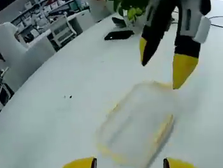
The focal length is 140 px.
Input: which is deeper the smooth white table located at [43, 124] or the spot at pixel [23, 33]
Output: spot at pixel [23, 33]
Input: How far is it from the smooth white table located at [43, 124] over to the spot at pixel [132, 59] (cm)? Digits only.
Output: 42
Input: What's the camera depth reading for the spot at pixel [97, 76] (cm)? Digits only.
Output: 52
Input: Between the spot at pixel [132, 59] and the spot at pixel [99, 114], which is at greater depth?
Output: spot at pixel [132, 59]
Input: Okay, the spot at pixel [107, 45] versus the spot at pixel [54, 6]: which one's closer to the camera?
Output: spot at pixel [107, 45]
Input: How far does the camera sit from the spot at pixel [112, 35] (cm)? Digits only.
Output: 77
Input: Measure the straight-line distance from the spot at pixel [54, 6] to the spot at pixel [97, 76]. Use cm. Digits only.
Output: 551
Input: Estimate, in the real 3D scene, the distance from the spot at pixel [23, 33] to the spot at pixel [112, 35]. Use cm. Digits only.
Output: 499
